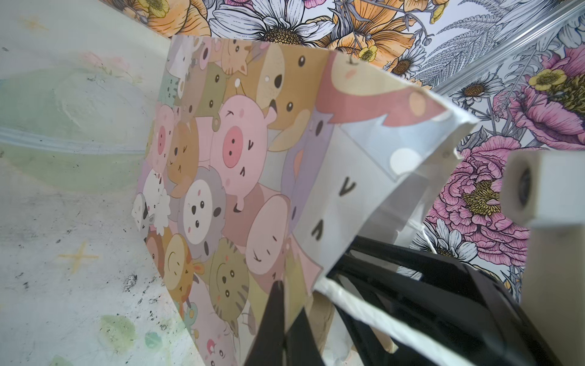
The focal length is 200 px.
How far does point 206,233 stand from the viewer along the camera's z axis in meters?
0.155

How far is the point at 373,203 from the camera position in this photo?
67 mm

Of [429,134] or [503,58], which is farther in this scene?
[503,58]

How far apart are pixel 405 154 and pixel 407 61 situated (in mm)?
740

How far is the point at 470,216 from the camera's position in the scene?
657 mm

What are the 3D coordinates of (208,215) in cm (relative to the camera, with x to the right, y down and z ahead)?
(-5.8, 2.7, 15.5)

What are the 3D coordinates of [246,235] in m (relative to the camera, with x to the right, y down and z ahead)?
(-0.024, 0.033, 0.125)

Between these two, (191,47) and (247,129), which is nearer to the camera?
(247,129)

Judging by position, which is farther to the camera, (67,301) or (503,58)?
(503,58)

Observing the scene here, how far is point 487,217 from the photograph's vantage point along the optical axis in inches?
24.80

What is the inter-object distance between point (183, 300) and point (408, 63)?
78.9cm

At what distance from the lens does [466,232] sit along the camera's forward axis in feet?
2.159

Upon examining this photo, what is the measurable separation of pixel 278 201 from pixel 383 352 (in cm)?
9.2

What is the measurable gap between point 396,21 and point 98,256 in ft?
2.411

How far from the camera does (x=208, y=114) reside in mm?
164

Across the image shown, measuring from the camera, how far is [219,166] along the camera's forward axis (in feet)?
0.494

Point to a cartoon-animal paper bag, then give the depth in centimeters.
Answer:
[221, 159], 14.9 centimeters

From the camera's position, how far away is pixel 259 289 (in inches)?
4.33
